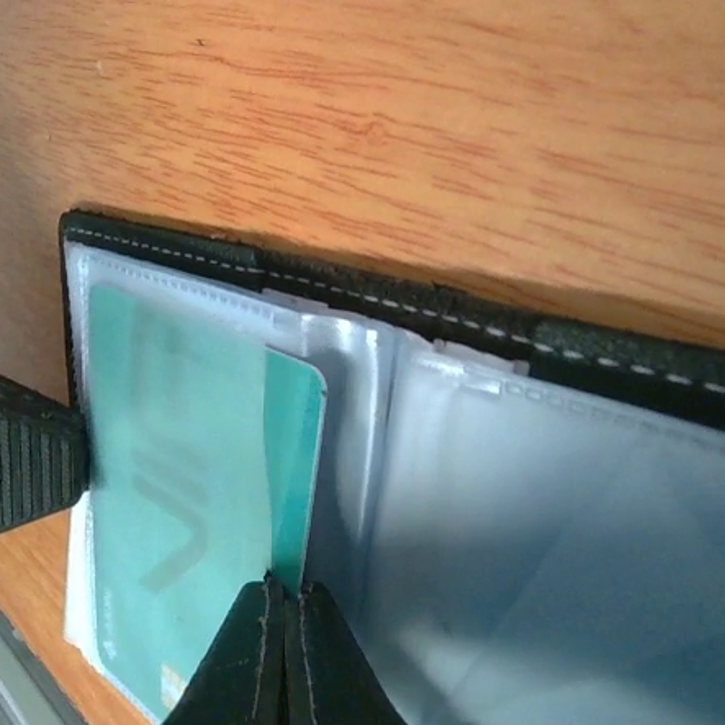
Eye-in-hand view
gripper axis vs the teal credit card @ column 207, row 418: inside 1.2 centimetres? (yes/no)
No.
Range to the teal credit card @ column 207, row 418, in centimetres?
Close to 10.0 centimetres.
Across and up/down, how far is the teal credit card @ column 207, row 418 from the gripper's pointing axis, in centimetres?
Go 1.2 centimetres to the left and 2.4 centimetres up.
